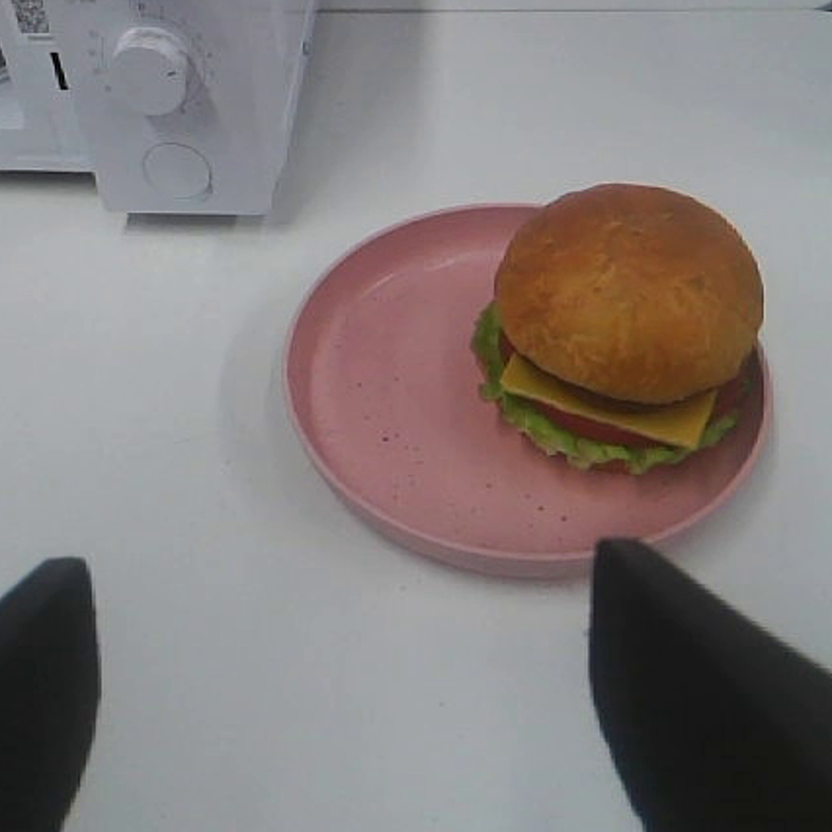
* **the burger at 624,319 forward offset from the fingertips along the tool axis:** 25.3 centimeters
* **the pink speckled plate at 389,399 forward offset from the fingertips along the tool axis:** 32.5 centimeters
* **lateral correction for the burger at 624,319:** 11.0 centimeters to the right
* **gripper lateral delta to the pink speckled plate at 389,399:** 2.9 centimeters to the right
